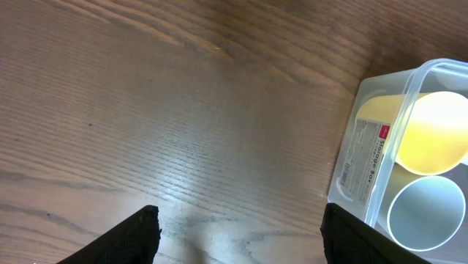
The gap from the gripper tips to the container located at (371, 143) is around 19.1cm.
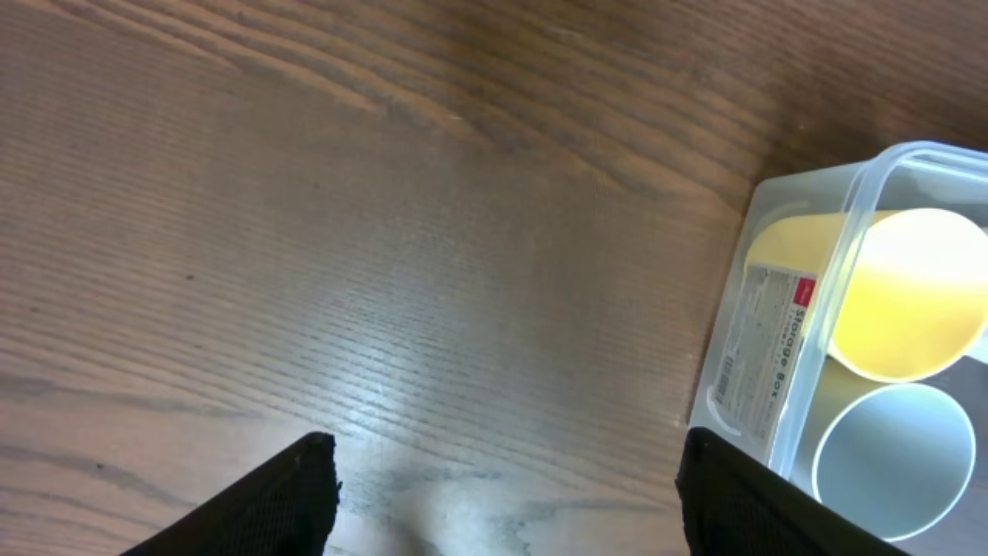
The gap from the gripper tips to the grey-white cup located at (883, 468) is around 26.1cm.
